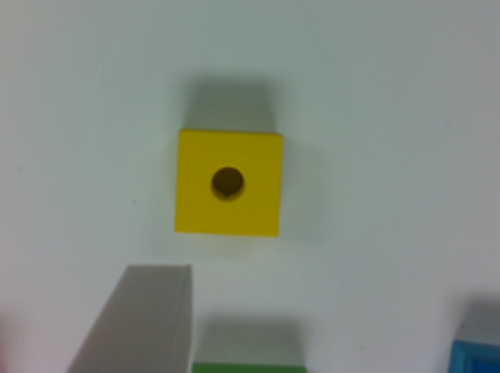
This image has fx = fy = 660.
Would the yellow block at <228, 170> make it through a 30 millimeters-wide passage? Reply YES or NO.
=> NO
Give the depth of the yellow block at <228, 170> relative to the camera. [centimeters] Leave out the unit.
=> 32.6
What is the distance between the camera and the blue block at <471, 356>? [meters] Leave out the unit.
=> 0.322
